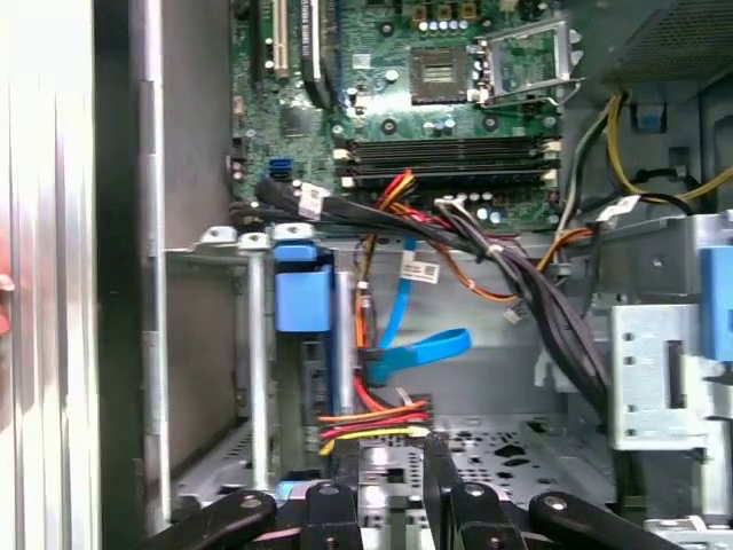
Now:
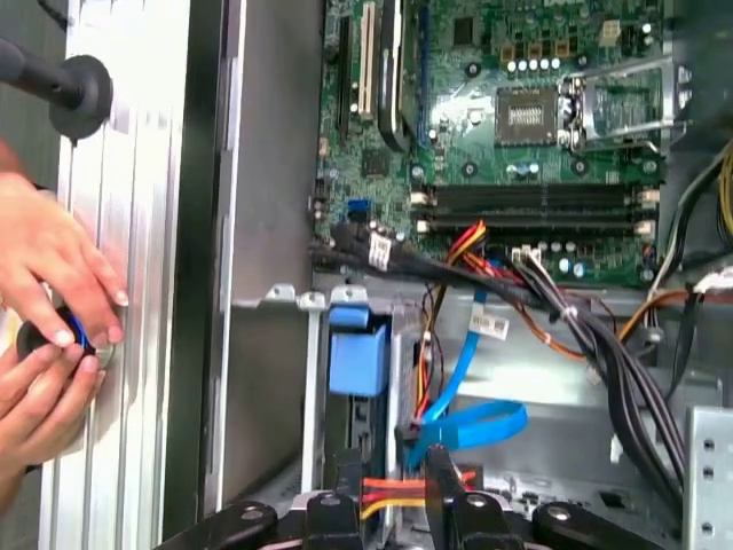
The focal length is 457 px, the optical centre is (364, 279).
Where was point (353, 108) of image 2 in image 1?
[268, 65]
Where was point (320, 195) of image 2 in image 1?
[238, 155]
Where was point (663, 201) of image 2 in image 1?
[562, 151]
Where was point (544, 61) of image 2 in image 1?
[453, 22]
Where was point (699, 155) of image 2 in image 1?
[587, 112]
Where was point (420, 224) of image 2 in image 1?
[345, 179]
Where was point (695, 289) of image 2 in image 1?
[599, 220]
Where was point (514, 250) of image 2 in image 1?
[437, 200]
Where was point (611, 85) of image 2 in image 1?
[512, 47]
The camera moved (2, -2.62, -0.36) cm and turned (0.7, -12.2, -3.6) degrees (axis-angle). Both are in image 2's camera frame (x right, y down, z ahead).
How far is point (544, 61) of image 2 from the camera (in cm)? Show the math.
Same point in image 1: (453, 22)
Lens distortion: small
Corrected for the turn = (453, 22) rotated by (-0.7, 12.2, 3.6) degrees = (576, 21)
Parallax in y = 21 − 61 = -40 px
Pixels from centre = 21 − 279 = -258 px
Depth = (focal length × move down − pixels from centre × move ahead) / parallax = (457 × (-2.62) − (-258) × (-0.36)) / (-40) = (-1197.34 − 92.88) / (-40) = -1290.22 / (-40) = 32.3 cm
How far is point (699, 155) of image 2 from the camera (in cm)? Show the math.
Same point in image 1: (587, 112)
Lens distortion: small
Corrected for the turn = (587, 112) rotated by (-0.7, 12.2, 3.6) degrees = (734, 114)
Parallax in y = 114 − 155 = -41 px
Pixels from centre = 114 − 279 = -165 px
Depth = (focal length × move down − pixels from centre × move ahead) / parallax = (457 × (-2.62) − (-165) × (-0.36)) / (-41) = (-1197.34 − 59.4) / (-41) = -1256.74 / (-41) = 30.7 cm
